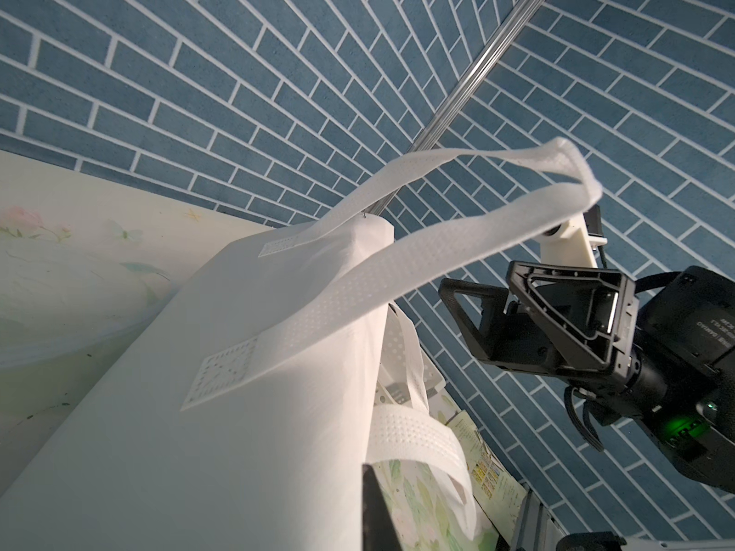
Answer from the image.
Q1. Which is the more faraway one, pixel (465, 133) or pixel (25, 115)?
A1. Pixel (465, 133)

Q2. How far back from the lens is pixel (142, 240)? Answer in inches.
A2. 16 inches

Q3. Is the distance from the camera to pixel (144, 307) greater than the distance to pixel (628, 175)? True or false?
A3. False

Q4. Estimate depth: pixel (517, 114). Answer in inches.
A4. 31 inches

